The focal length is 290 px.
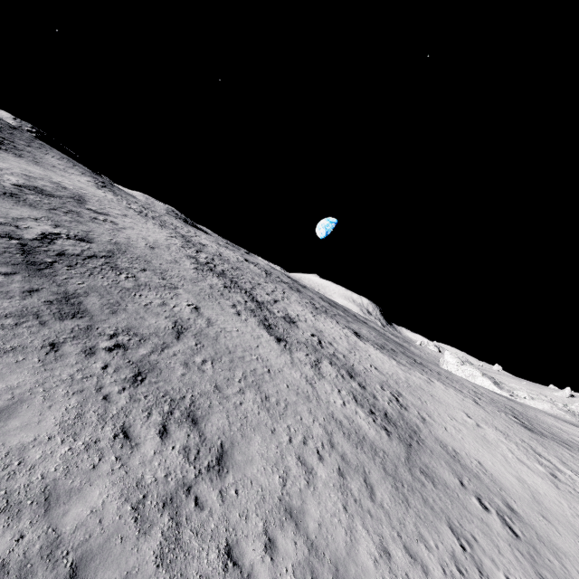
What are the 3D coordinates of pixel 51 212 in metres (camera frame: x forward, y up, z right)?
(21.92, 5.86, -18.05)

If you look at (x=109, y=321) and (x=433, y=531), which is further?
(x=109, y=321)

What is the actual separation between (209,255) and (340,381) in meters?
29.0

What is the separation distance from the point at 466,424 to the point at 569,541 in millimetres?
8899

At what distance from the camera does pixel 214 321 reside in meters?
18.1

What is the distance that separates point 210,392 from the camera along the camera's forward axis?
37.4 ft

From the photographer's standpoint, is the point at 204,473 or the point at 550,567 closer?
the point at 204,473

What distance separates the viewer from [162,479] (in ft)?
24.1

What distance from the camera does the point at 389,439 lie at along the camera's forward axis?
48.1 ft

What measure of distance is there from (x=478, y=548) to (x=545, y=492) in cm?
1025

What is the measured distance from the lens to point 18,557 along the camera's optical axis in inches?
193

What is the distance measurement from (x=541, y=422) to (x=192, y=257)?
4459cm

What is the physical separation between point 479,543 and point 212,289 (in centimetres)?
2139

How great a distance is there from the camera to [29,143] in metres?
60.7

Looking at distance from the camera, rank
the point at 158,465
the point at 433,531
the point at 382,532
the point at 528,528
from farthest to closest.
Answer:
the point at 528,528
the point at 433,531
the point at 382,532
the point at 158,465

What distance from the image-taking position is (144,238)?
2983cm

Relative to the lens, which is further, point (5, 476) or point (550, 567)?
point (550, 567)

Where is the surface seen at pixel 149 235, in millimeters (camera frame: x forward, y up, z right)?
(32719, 6084, -15797)

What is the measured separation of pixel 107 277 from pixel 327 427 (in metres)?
14.1

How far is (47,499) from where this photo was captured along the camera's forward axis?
5812 millimetres

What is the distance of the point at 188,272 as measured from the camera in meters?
25.8

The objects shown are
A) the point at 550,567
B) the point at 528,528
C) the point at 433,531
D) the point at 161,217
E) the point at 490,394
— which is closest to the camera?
the point at 433,531

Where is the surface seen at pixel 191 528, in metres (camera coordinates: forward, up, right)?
(6.62, -5.48, -2.25)
